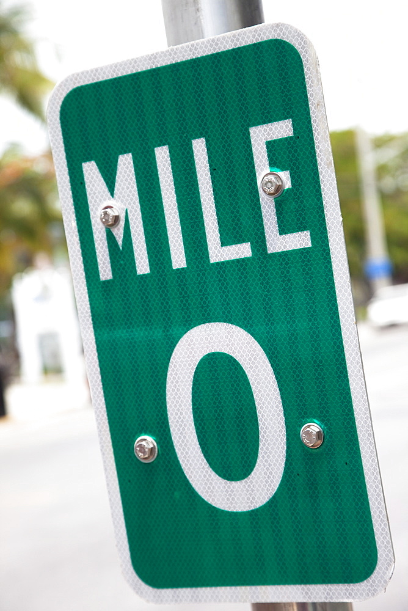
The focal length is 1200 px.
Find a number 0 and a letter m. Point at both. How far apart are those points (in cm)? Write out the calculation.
Number 0: pixel (265, 412), depth ~ 96.2 cm
Letter m: pixel (123, 206), depth ~ 99.5 cm
Offset across the image ~ 20.5 cm
Depth offset = 99.5 - 96.2 = 3.3 cm
Straight-line distance = sqrt(offset across the image**2 + depth offset**2) = sqrt(20.5**2 + 3.3**2) = 20.8 cm
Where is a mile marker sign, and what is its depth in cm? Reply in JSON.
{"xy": [220, 323], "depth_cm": 96.8}
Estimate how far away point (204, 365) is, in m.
0.979
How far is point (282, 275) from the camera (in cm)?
94.3
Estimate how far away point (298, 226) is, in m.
0.934
